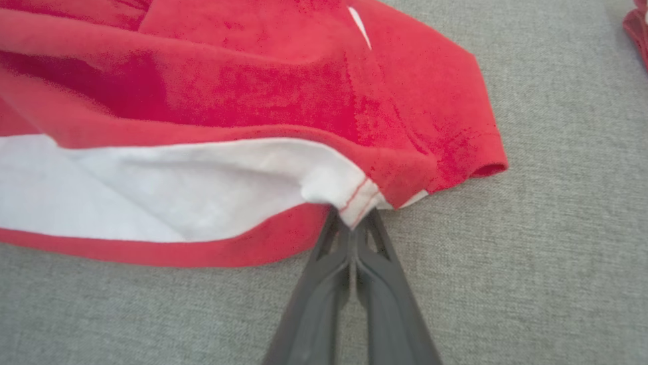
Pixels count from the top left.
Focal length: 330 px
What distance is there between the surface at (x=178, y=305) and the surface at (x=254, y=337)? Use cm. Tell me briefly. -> About 3.1 cm.
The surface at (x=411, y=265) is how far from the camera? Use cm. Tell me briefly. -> Close to 11.9 cm.
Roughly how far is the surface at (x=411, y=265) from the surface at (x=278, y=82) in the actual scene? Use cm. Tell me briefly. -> Straight line: 8.1 cm.
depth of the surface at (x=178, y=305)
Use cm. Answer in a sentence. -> Its depth is about 12.4 cm.
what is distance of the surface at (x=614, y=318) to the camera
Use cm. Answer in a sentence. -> It's about 10.2 cm away.
